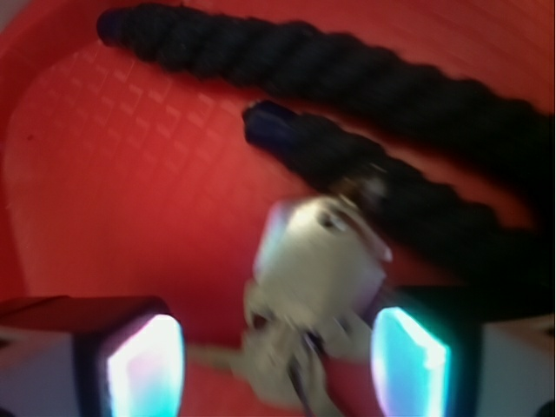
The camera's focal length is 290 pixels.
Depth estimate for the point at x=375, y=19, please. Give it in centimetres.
7.3 centimetres, roughly.
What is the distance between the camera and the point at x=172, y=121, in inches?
About 3.5 inches.
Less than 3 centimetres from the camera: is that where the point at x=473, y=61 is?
no
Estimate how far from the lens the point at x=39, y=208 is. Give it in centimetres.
The camera is 10.2 centimetres from the point at x=39, y=208.
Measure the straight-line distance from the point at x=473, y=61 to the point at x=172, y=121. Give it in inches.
My estimate is 3.4 inches.
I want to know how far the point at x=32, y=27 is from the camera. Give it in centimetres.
Looks like 8.5 centimetres.
